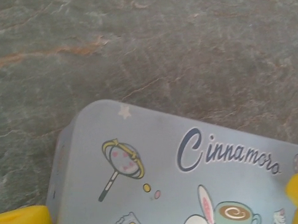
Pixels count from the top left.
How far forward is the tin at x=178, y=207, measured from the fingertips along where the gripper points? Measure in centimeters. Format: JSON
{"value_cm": 2}

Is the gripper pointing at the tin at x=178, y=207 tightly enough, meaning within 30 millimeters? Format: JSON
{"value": true}

